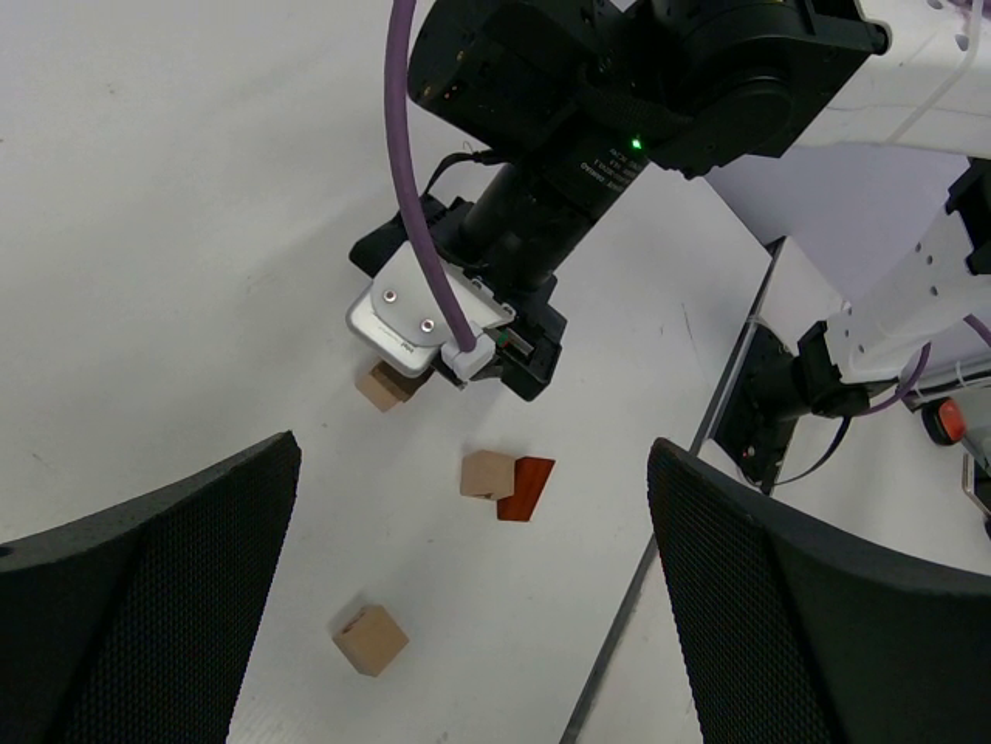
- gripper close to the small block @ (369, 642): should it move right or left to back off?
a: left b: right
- b
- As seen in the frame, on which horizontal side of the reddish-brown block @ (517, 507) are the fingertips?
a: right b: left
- b
